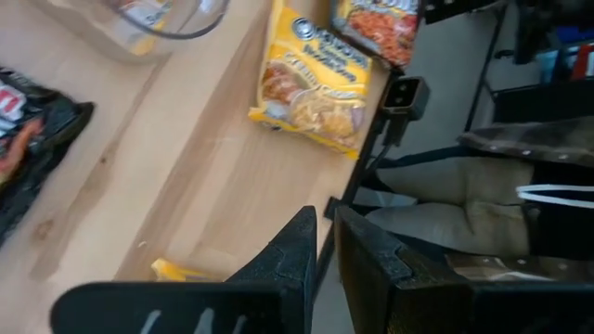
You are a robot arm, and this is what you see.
**Question:** So how far away from us is the spot at (201,184) in this picture?
A) 4.9 in
B) 10.0 in
C) 20.3 in
D) 41.3 in
**Answer:** B) 10.0 in

**Question:** The spot at (201,184) is how far from the spot at (30,29)?
A) 1.4 in
B) 2.9 in
C) 5.8 in
D) 0.7 in
**Answer:** C) 5.8 in

**Question:** I need the actual distance from the spot at (171,49) to the spot at (9,189), not the on-screen one.
A) 2.6 in
B) 1.3 in
C) 5.5 in
**Answer:** C) 5.5 in

**Question:** How do the spot at (300,133) and the spot at (82,26) compare, which is closer to the camera?
A) the spot at (300,133)
B) the spot at (82,26)
**Answer:** B) the spot at (82,26)

**Question:** camera to the spot at (171,49) distance pls
A) 4.8 in
B) 9.2 in
C) 17.5 in
D) 2.5 in
**Answer:** B) 9.2 in

